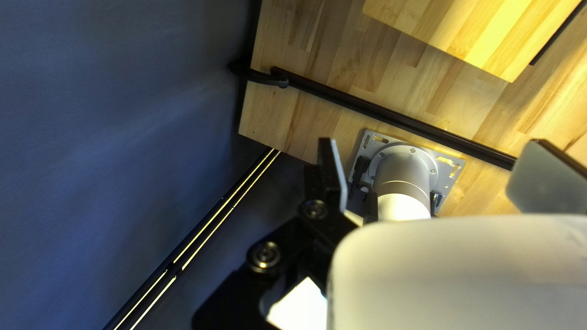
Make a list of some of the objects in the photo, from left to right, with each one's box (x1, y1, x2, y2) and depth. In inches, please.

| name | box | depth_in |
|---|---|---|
| black metal rail | [103, 148, 280, 330] | 22.6 |
| black clamp | [228, 59, 289, 89] | 23.7 |
| light wooden board | [240, 0, 587, 216] | 22.1 |
| black metal rail | [271, 67, 517, 170] | 21.8 |
| light wooden board | [363, 0, 581, 82] | 13.7 |

